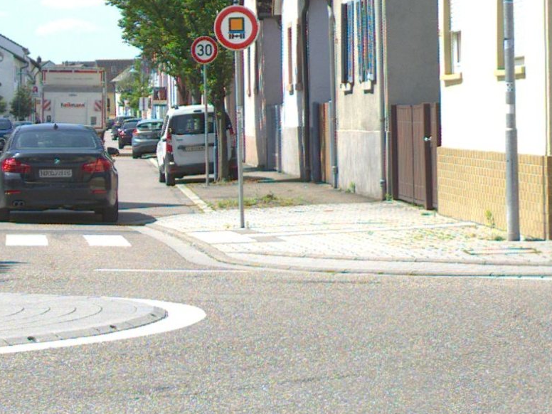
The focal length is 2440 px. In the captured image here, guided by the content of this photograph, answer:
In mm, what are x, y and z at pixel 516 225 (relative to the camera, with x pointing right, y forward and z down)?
(2895, 29366, 228)

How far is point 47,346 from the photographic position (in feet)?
48.6

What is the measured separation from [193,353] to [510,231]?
12.7m

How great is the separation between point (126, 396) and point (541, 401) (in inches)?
83.8

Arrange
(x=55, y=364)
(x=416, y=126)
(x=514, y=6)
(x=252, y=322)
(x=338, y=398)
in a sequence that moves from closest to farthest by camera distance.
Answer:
(x=338, y=398) < (x=55, y=364) < (x=252, y=322) < (x=514, y=6) < (x=416, y=126)

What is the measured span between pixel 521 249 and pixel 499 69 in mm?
5902

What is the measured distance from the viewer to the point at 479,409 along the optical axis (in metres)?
12.1

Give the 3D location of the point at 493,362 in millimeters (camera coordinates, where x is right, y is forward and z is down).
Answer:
(1257, 14158, 891)

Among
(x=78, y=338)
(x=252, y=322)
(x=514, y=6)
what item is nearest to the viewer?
(x=78, y=338)

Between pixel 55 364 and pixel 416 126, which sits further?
pixel 416 126

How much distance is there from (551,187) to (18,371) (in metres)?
13.5

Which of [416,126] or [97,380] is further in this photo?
[416,126]

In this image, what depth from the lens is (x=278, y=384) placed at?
13085mm

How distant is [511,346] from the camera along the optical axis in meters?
14.9

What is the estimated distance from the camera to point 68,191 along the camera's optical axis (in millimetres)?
35201

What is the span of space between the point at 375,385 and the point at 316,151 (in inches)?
1721

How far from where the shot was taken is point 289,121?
65469 millimetres

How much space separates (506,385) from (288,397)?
4.06ft

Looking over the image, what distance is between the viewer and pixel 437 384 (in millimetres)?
13107

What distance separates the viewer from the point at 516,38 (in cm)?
2935

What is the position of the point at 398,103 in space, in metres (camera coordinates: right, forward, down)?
(2.06, 40.89, -1.72)

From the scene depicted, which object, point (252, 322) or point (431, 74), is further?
point (431, 74)

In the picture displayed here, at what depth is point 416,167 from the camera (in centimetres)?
3966
